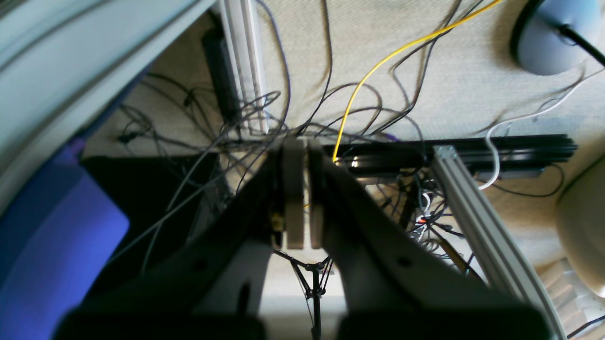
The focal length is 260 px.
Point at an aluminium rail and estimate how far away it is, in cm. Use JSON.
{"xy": [477, 213], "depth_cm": 59.7}
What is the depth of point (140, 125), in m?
0.743
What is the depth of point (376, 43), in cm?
58.9
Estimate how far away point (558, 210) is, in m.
0.945
